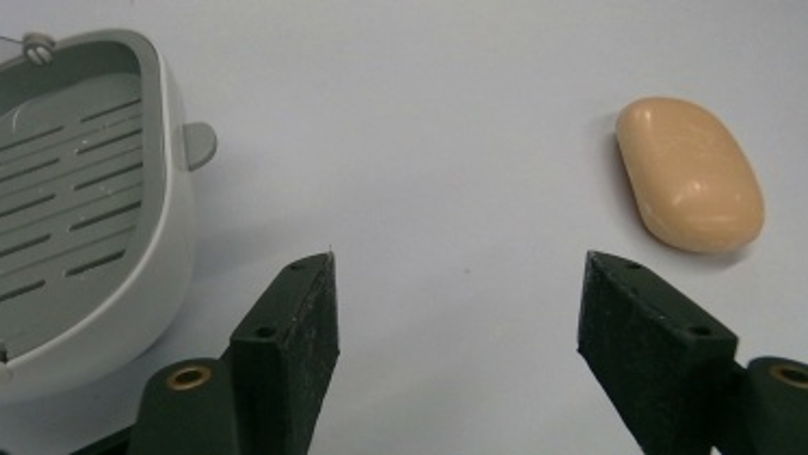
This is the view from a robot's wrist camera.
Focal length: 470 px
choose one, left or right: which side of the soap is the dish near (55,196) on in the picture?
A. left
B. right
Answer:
A. left
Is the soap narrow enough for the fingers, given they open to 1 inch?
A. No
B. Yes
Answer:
A. No
